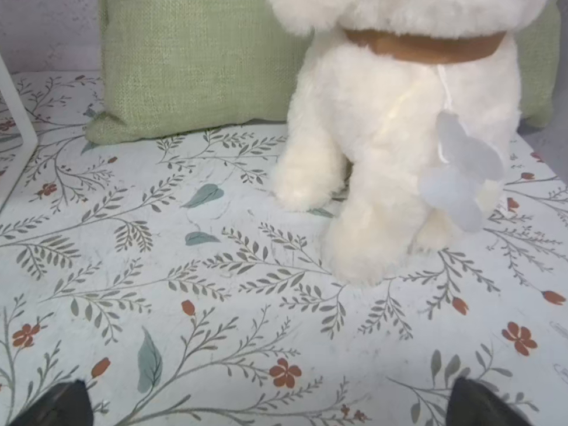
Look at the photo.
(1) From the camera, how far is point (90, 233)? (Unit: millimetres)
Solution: 261
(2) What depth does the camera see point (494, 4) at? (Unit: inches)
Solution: 5.7
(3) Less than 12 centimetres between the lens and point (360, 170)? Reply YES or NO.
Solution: NO.
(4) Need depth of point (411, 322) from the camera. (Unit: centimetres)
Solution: 23.2
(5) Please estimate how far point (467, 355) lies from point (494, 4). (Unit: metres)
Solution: 0.163
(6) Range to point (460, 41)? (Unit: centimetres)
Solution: 17.3
